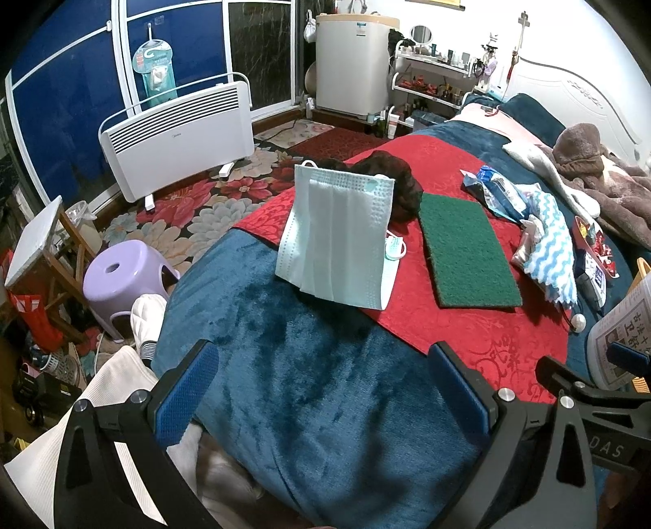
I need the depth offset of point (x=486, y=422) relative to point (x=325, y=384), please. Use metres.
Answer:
-0.107 m
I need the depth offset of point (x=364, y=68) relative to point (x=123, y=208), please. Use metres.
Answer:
0.160 m
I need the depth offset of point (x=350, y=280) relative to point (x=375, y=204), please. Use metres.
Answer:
0.035 m
